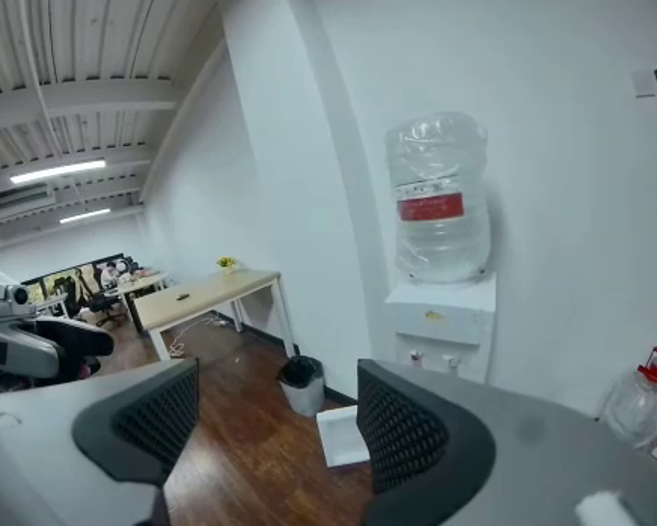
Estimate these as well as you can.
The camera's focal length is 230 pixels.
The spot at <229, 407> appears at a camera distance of 133 centimeters.
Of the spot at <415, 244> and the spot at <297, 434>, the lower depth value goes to the spot at <415, 244>.
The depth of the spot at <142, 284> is 246 centimeters.
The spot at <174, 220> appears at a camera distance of 302 centimeters.
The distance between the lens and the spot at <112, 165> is 251 centimeters.
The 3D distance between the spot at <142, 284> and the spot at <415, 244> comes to 333 centimeters.
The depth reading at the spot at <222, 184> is 188 centimeters.
